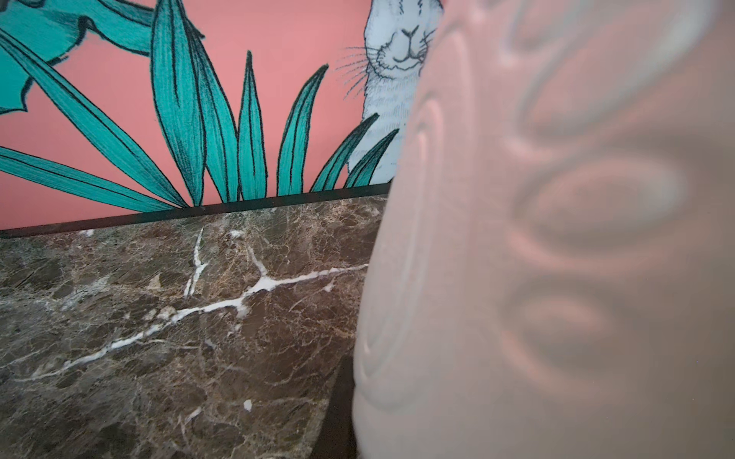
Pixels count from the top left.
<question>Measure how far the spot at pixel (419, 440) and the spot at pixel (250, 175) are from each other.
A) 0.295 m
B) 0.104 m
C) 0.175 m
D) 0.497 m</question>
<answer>A) 0.295 m</answer>
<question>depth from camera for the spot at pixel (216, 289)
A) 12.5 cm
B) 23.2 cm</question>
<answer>B) 23.2 cm</answer>
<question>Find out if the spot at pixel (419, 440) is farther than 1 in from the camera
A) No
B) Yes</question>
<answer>B) Yes</answer>
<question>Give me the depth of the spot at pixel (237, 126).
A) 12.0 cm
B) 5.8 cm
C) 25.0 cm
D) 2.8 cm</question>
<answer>C) 25.0 cm</answer>
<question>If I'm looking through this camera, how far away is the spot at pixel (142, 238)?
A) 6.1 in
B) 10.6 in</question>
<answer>B) 10.6 in</answer>
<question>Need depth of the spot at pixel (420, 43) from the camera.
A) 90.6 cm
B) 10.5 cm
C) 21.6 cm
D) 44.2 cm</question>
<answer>C) 21.6 cm</answer>
